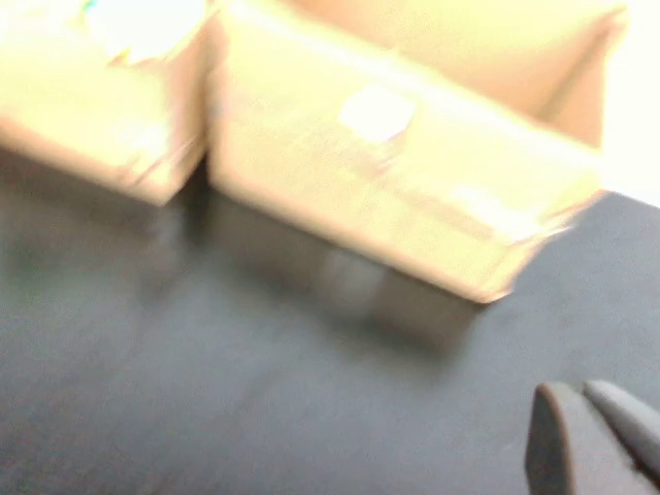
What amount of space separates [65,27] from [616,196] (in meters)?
0.528

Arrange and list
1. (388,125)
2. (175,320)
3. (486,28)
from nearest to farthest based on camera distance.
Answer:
(388,125) → (175,320) → (486,28)

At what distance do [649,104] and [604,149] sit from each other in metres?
0.311

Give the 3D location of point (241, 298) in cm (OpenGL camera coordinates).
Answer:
(-7.0, -3.0, -50.7)

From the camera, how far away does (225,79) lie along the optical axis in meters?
0.468

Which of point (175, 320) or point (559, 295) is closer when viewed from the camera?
point (175, 320)

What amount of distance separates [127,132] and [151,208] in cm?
7.0

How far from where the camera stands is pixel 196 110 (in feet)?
1.711

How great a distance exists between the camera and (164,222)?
0.534 metres

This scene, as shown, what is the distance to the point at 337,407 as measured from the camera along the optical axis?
0.472m

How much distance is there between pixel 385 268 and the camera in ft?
1.798

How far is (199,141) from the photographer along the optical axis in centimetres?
55.8

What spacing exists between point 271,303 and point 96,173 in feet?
0.638

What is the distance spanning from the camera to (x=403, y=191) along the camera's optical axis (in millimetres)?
478

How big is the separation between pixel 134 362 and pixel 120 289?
0.210ft

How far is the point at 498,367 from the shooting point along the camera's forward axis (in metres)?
0.514

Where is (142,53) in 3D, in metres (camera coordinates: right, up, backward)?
(-0.127, 0.143, -0.433)

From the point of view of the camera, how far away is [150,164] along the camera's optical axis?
52.2 cm

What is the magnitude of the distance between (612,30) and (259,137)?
290 mm

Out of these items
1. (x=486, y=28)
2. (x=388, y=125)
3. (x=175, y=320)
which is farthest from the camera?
(x=486, y=28)

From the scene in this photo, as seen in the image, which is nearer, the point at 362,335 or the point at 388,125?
the point at 388,125

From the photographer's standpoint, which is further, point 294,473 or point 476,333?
point 476,333

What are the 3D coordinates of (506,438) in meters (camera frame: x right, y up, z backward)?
(0.137, -0.136, -0.481)
